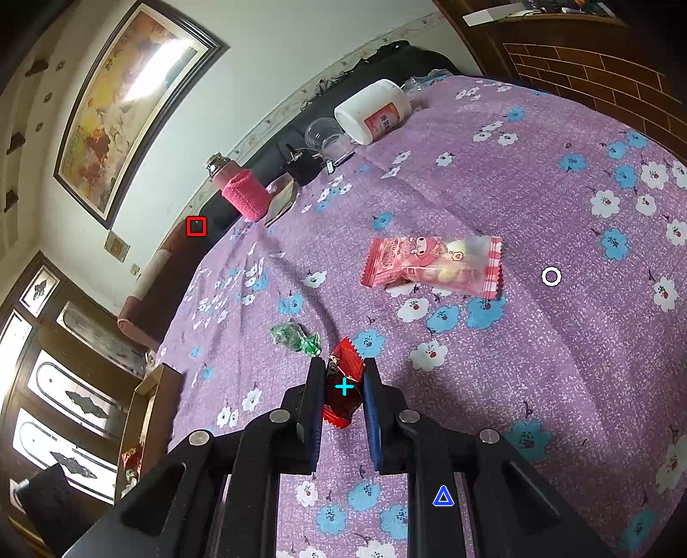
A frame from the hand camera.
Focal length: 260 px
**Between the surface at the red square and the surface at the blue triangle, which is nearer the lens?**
the surface at the blue triangle

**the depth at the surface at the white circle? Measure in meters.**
0.106 m

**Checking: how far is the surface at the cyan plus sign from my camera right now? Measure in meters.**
0.114 m

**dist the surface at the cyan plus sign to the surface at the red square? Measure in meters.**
2.074 m

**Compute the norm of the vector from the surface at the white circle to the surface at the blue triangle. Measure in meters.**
0.121 m

